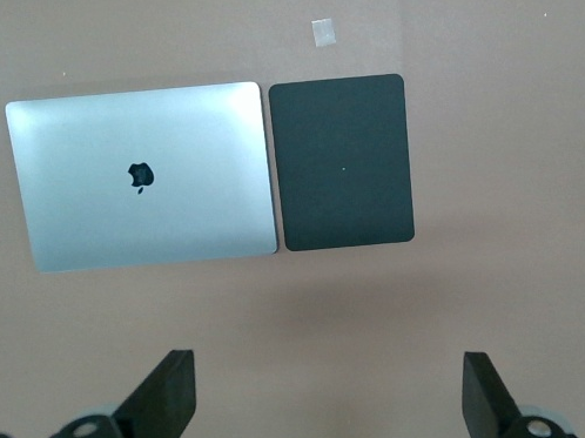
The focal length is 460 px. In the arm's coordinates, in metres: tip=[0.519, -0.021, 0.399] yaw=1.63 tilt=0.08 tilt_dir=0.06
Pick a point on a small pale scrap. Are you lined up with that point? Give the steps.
Small pale scrap: pixel (324, 35)
Where the gripper would land: (350, 186)
Error right in the picture ≈ -0.026 m
Error up in the picture ≈ 0.182 m
Picture right, in the arm's axes = (cos(yaw), sin(yaw)) = (cos(1.63), sin(1.63)) = (-0.059, 0.998)
Picture up, in the arm's axes = (-sin(yaw), cos(yaw)) = (-0.998, -0.059)
Move = error right * picture right + error up * picture up = -0.026 * (-0.059, 0.998) + 0.182 * (-0.998, -0.059) = (-0.180, -0.037) m
Target = tip + move = (0.519, -0.021) + (-0.180, -0.037) = (0.339, -0.058) m
Distance to move = sqrt((-0.180)^2 + (-0.037)^2) = 0.184 m
Lined up (within 0.02 m)? 0.184 >= 0.02, so no
